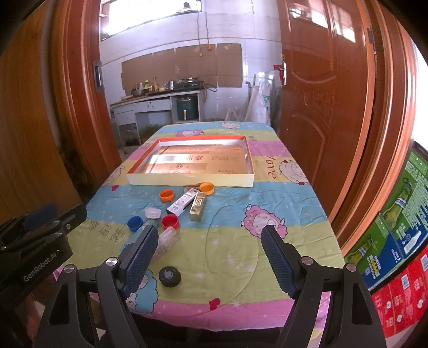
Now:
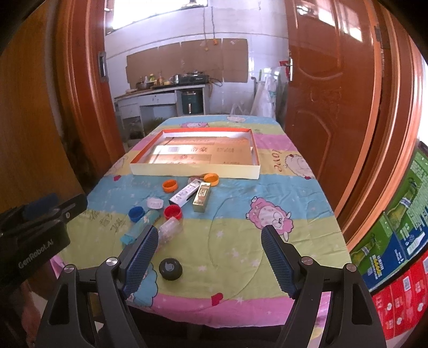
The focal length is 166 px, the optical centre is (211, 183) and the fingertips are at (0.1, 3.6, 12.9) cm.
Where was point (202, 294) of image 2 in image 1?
[200, 300]
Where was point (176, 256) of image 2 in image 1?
[175, 264]
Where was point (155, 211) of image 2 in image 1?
[153, 221]
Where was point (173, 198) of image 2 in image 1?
[170, 208]
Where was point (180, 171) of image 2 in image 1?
[176, 181]
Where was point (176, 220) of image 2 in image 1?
[174, 229]
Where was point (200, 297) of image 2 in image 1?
[198, 303]
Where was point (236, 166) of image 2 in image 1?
[231, 174]
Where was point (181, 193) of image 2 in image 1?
[177, 202]
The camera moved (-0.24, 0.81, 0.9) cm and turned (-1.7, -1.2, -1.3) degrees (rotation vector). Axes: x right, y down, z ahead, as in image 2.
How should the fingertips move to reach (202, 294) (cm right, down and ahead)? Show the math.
Same point in image 1: (200, 300)
Lens distortion: too large to triangulate
Depth ~ 16.6 cm
Right of the camera ~ -1.0 cm
Down from the camera ~ 13.4 cm
From the fingertips = (right, down, depth) - fingertips = (-1.0, 13.4, 16.6) - (0.1, 3.6, 12.9) = (-1.1, 9.8, 3.7) cm
Between the fingers? no
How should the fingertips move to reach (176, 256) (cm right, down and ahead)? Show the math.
Same point in image 1: (175, 264)
Lens distortion: too large to triangulate
Depth ~ 21.0 cm
Right of the camera ~ -4.8 cm
Down from the camera ~ 10.2 cm
From the fingertips = (right, down, depth) - fingertips = (-4.8, 10.2, 21.0) - (0.1, 3.6, 12.9) = (-4.9, 6.6, 8.1) cm
Between the fingers? no
